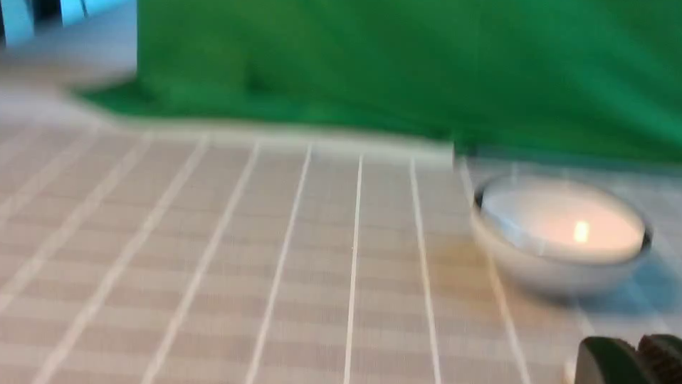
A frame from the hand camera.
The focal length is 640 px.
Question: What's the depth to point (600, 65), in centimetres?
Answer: 61.2

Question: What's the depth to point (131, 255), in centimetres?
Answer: 40.7

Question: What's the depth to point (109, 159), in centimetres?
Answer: 52.2

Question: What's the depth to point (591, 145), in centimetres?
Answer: 64.1

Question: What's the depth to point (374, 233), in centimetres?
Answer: 45.5

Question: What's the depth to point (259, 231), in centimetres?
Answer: 44.3

